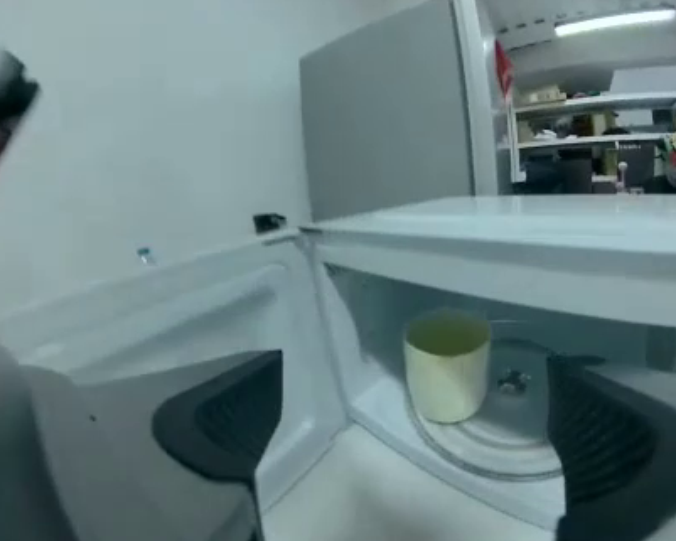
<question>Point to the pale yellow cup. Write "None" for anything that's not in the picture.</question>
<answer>(447, 368)</answer>
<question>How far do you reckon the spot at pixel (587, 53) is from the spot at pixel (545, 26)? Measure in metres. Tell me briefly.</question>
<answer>Roughly 0.62 m.</answer>
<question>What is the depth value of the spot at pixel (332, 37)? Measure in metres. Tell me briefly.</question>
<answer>Approximately 0.80 m.</answer>
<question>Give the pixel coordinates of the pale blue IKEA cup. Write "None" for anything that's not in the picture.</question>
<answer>None</answer>
